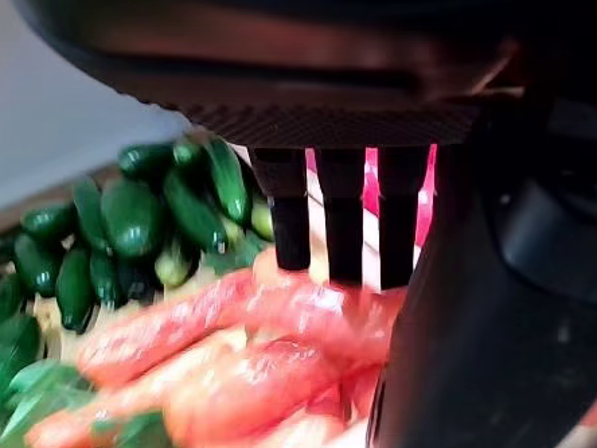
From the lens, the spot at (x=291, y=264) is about 5.7 inches away.
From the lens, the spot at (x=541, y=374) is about 2.2 inches away.
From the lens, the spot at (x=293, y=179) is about 5.1 inches away.
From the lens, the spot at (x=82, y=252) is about 18.2 inches away.
